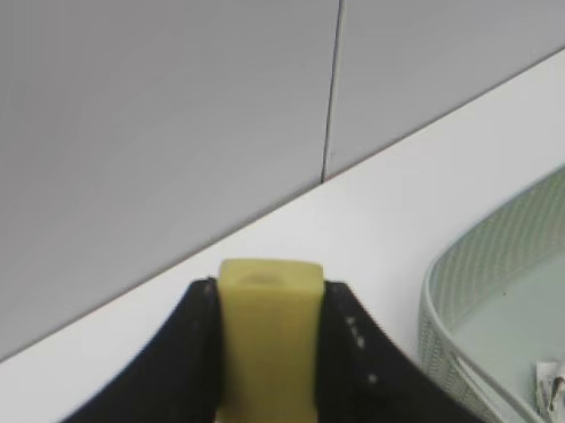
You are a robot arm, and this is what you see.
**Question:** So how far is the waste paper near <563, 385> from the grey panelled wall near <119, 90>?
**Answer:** Approx. 10.4 inches.

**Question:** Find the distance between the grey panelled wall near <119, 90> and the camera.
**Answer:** Approx. 10.1 inches.

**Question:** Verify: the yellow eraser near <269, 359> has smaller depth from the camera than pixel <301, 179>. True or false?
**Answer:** True.

